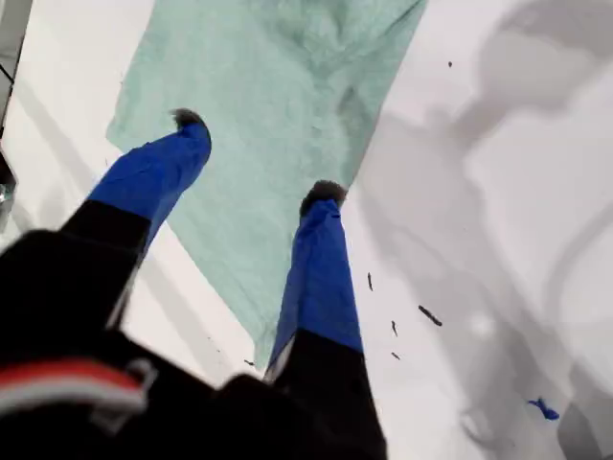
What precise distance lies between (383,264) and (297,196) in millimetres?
78

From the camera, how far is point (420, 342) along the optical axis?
28.8cm

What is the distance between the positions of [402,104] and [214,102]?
162mm

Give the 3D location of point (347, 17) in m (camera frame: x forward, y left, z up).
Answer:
(0.269, -0.025, 0.121)

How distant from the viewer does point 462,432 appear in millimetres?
280

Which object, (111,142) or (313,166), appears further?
(111,142)

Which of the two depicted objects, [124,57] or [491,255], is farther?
[124,57]

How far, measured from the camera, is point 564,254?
0.232 m

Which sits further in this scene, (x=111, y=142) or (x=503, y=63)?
(x=111, y=142)

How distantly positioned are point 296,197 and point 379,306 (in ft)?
0.306

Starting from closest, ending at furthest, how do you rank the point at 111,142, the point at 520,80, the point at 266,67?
the point at 520,80 < the point at 266,67 < the point at 111,142

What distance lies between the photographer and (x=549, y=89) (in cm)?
22.4

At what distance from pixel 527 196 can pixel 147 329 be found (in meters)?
0.366

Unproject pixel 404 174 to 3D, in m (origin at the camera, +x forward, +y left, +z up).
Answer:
(0.273, -0.059, 0.032)

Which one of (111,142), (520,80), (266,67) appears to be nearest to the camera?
(520,80)

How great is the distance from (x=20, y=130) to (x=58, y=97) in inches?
4.55

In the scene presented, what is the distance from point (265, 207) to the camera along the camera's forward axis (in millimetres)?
349

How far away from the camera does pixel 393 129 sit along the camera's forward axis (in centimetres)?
27.0

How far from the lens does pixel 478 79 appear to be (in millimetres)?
240

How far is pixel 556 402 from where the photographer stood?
0.246m

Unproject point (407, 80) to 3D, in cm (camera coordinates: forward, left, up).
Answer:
(25.9, -5.7, 8.3)

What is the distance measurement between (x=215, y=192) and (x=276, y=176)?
0.230ft

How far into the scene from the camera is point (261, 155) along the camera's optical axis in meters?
0.341
